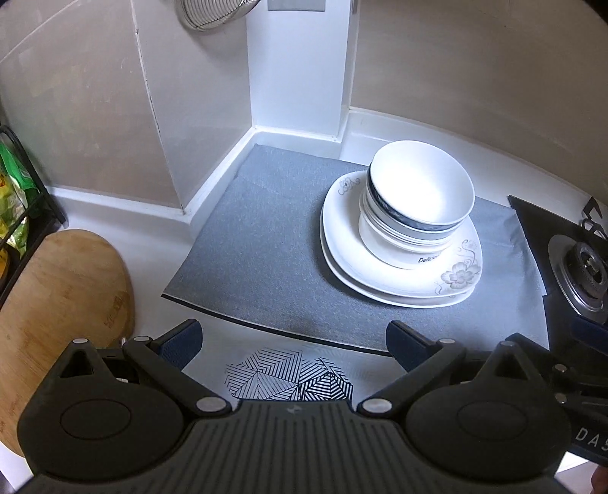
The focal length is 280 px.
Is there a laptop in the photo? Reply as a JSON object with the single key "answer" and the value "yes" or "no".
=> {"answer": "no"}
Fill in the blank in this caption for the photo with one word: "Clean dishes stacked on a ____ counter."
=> kitchen
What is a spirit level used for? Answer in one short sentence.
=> It is used to check whether a surface is perfectly horizontal or vertical.
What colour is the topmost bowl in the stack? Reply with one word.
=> White
Which one is more in the foreground, the spot at pixel (x=176, y=420) or the wooden cutting board located at (x=57, y=304)?
=> spot at pixel (x=176, y=420)
distance camera the spot at pixel (x=365, y=319)
Report lengths in mm. Roughly is fine. Digits only.
=> 305
What's the range from the camera to the grey mat located at (x=266, y=247)? Report lengths in mm. Roughly is fine. Digits only.
=> 363
